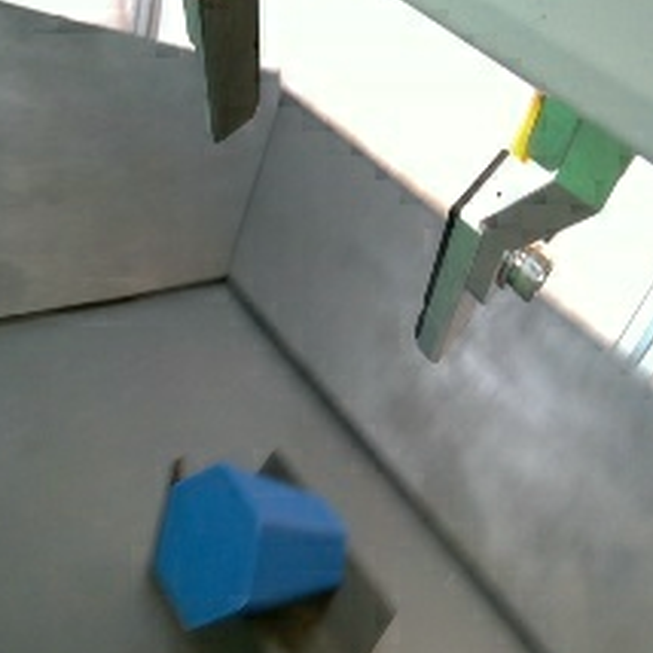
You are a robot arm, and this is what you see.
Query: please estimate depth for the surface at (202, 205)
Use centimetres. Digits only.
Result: 53.4
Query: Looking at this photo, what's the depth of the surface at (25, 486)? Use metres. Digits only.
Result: 0.301
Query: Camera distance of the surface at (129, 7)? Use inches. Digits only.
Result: 37.4
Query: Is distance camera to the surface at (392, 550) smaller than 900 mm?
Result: yes
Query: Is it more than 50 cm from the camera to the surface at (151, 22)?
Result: yes
